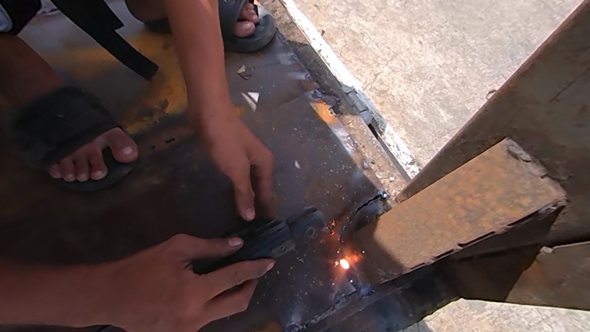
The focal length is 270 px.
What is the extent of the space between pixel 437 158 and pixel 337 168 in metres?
0.155

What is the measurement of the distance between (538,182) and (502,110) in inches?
1.96

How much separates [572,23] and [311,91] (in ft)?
1.124

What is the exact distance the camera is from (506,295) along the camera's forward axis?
250 millimetres

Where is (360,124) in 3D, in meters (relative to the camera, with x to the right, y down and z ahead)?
(0.106, -0.067, 0.436)

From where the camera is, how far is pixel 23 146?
360 millimetres

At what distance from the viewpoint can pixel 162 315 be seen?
230 millimetres

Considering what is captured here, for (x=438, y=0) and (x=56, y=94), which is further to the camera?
(x=438, y=0)

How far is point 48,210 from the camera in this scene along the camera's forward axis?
15.09 inches

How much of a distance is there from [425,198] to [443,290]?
199mm

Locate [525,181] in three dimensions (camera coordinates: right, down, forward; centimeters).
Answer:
(14.6, 1.0, 17.1)

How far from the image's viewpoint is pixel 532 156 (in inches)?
6.60

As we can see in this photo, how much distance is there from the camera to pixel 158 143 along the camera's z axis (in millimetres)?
419

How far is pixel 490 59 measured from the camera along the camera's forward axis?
2042 millimetres

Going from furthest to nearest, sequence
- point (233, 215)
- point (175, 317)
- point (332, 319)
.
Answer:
point (233, 215) > point (332, 319) > point (175, 317)

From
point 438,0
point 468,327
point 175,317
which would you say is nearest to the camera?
point 175,317

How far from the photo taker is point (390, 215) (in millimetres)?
232

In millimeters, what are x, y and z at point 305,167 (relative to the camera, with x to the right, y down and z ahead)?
(15, 2, 394)

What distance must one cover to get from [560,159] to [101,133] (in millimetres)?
483

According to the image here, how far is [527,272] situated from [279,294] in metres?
0.242

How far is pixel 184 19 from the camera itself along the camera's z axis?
0.270 meters

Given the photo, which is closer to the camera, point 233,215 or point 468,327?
point 233,215

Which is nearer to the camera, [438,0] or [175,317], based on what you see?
[175,317]
